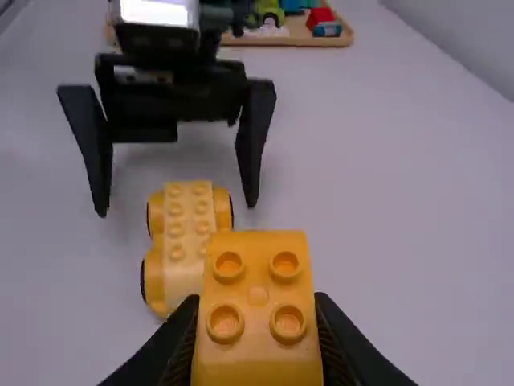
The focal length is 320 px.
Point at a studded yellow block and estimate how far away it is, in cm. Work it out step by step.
Location: (255, 327)
Edges: (199, 308), (314, 308)
Size in pixels = 314 - 199 = 115 px
Physical size ≈ 3.1 cm
Distance from the camera = focal length · physical size / size in pixels = 320 · 3.1 / 115 = 8.6 cm
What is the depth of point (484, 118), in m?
0.38
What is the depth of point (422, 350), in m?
0.19
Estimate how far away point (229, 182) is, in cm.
27.5
